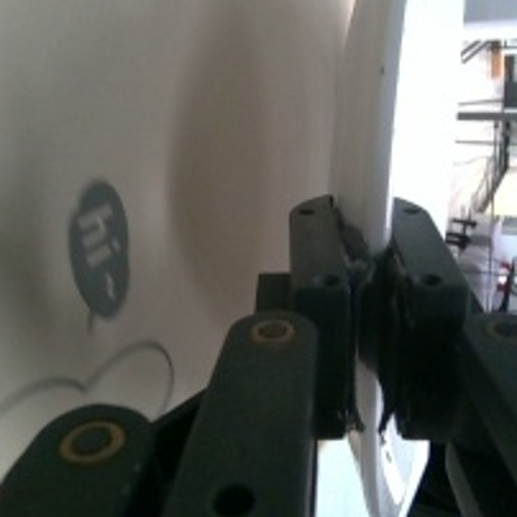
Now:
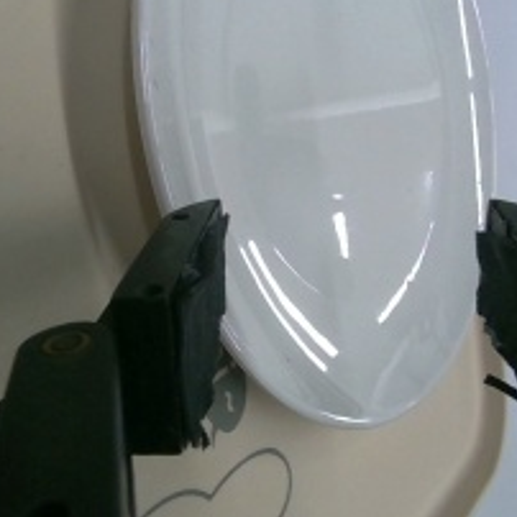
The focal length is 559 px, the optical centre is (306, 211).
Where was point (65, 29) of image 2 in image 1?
out of view
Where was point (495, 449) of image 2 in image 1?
hidden
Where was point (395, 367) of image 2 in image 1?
hidden
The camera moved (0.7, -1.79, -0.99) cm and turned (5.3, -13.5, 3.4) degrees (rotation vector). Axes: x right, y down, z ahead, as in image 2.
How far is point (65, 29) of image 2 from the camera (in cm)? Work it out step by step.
Match in image 1: out of view, so can't triangulate
Depth ~ 11.5 cm
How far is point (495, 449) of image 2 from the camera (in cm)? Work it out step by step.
Match in image 1: hidden, so can't triangulate
Depth ~ 28.6 cm
